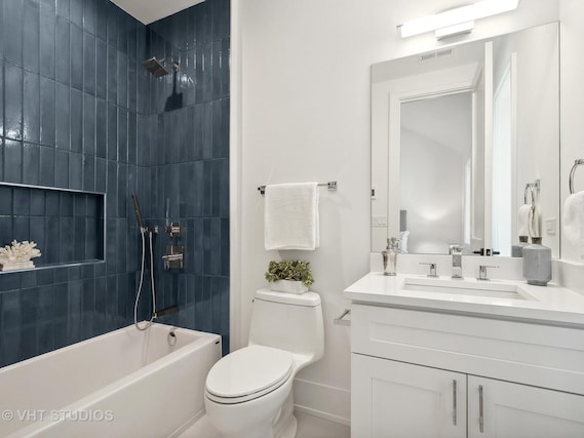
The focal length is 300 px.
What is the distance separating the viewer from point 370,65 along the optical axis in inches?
66.9

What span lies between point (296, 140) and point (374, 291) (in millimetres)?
1081

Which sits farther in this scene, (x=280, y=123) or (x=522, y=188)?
(x=280, y=123)

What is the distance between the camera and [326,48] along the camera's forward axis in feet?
5.93

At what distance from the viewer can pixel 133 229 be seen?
2236 millimetres

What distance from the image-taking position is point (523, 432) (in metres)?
0.97

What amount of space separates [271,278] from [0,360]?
1.41m

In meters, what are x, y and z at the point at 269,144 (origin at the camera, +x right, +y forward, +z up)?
(-0.15, 1.97, 0.48)

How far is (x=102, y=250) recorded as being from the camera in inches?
80.9

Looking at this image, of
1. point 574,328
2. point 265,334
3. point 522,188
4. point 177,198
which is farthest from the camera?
point 177,198

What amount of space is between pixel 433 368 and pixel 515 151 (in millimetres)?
1079

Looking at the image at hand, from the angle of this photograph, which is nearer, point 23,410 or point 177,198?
point 23,410

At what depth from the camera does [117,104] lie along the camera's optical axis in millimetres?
2110

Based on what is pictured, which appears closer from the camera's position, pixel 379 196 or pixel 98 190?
pixel 379 196

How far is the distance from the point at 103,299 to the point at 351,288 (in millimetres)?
1685

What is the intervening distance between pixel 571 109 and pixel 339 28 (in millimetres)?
1221

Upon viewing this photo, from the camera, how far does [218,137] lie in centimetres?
202

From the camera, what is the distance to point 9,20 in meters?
1.59

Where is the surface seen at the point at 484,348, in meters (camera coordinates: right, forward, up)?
(0.65, 1.02, -0.44)

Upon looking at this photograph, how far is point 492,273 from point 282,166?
1275 mm

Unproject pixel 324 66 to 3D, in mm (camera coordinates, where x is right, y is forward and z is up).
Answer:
(196, 1813, 911)

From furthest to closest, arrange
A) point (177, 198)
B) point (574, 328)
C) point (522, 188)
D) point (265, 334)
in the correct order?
point (177, 198) > point (265, 334) > point (522, 188) > point (574, 328)

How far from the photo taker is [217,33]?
206 cm
